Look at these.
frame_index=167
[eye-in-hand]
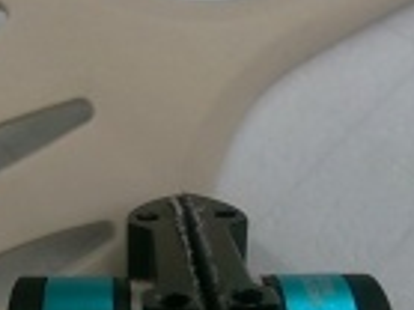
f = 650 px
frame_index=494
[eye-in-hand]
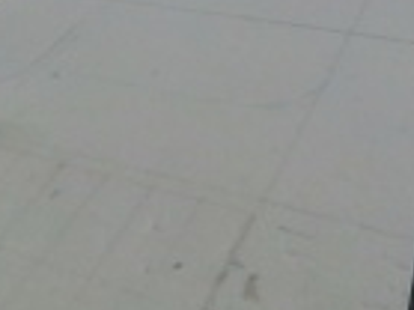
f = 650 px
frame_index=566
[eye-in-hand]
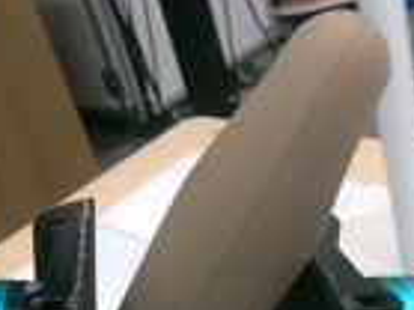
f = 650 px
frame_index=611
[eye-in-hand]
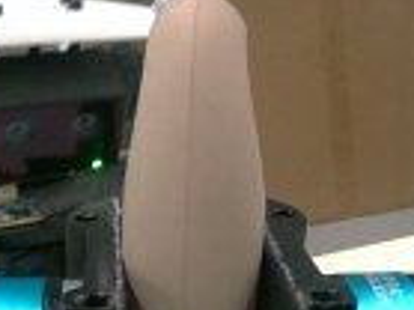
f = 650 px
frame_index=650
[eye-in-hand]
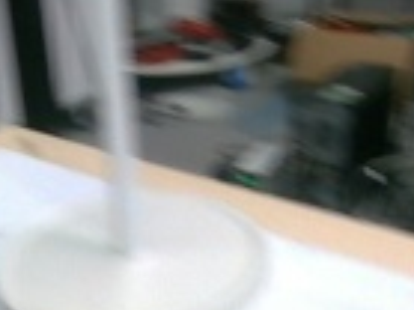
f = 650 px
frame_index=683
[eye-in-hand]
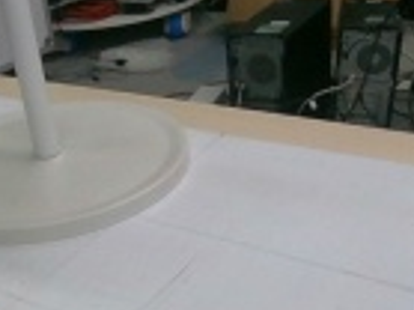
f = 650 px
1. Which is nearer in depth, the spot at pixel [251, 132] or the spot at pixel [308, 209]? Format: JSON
{"value": "spot at pixel [308, 209]"}
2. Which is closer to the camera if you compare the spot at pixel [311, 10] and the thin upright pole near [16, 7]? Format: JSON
{"value": "thin upright pole near [16, 7]"}
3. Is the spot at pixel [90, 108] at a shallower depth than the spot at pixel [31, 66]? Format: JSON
{"value": false}
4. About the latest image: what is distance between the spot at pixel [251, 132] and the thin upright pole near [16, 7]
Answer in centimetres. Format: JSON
{"value_cm": 20.5}
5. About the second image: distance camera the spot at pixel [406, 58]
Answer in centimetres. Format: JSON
{"value_cm": 30.6}
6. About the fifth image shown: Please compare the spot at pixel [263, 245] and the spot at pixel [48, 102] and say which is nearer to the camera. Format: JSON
{"value": "spot at pixel [263, 245]"}
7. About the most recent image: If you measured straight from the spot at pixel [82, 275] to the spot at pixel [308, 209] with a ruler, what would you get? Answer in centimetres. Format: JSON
{"value_cm": 14.4}
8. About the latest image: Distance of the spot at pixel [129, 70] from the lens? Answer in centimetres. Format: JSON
{"value_cm": 272.0}
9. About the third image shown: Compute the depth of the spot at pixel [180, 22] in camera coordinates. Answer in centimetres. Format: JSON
{"value_cm": 154.9}
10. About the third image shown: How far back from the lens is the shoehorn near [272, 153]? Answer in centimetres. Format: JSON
{"value_cm": 8.5}
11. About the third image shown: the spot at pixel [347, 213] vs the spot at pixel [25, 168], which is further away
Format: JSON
{"value": "spot at pixel [25, 168]"}
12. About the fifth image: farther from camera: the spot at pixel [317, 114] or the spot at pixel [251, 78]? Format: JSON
{"value": "spot at pixel [251, 78]"}
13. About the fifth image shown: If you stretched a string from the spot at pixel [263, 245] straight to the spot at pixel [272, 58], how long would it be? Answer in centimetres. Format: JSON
{"value_cm": 303.9}
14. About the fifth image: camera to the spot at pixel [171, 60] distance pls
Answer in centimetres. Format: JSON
{"value_cm": 306.8}
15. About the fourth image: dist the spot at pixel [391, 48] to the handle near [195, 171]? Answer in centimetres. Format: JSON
{"value_cm": 188.3}
